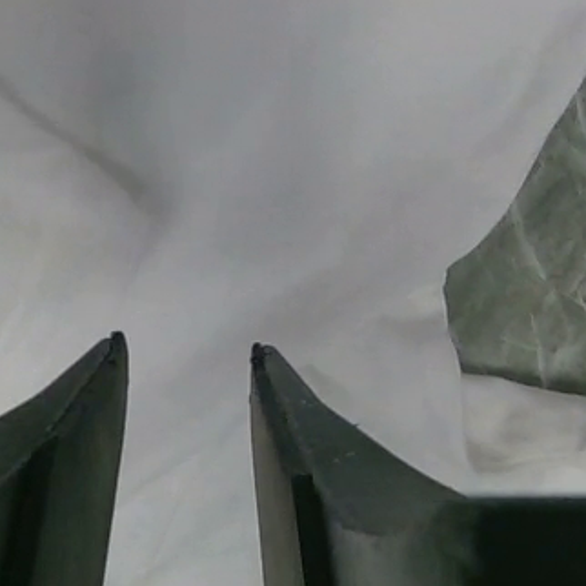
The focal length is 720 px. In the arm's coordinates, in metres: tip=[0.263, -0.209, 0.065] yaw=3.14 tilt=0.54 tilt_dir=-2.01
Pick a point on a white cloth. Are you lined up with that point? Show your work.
White cloth: pixel (324, 37)
Going straight down, the gripper lands at: (145, 257)
Offset right in the image ≈ 0.049 m
Offset up in the image ≈ 0.059 m
Image right, in the arm's axes = (cos(yaw), sin(yaw)) = (cos(3.14), sin(3.14)) = (-1.000, 0.002)
Image up, in the arm's axes = (-sin(yaw), cos(yaw)) = (-0.002, -1.000)
Move = offset right × image right + offset up × image up = 0.049 × (-1.000, 0.002) + 0.059 × (-0.002, -1.000) = (-0.049, -0.059) m
Target = tip + move = (0.263, -0.209) + (-0.049, -0.059) = (0.214, -0.268) m
Length of the move = √((-0.049)² + (-0.059)²) = 0.077 m
Lined up (within 0.02 m)? 0.077 ≥ 0.02, so no
